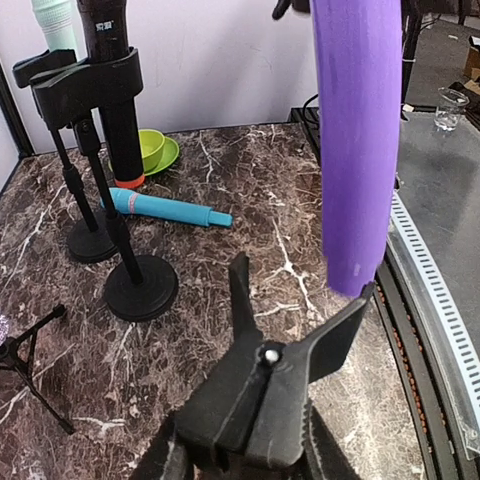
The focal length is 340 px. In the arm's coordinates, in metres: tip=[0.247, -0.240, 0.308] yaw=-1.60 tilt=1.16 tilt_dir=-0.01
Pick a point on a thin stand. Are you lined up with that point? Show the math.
Thin stand: at (5, 359)
Going straight down, the gripper lands at: (242, 423)
Error right in the picture ≈ -0.287 m
Error up in the picture ≈ 0.097 m
Picture right, in the arm's axes = (cos(yaw), sin(yaw)) = (cos(-1.60), sin(-1.60)) = (-0.029, -1.000)
Picture up, in the arm's axes = (-sin(yaw), cos(yaw)) = (1.000, -0.029)
Move = error right × picture right + error up × picture up = -0.287 × (-0.029, -1.000) + 0.097 × (1.000, -0.029) = (0.105, 0.284) m
Target = tip + move = (0.247, -0.240) + (0.105, 0.284) = (0.352, 0.044) m
Distance to move = √(0.105² + 0.284²) = 0.303 m
Lined up (within 0.02 m)? 0.303 ≥ 0.02, so no
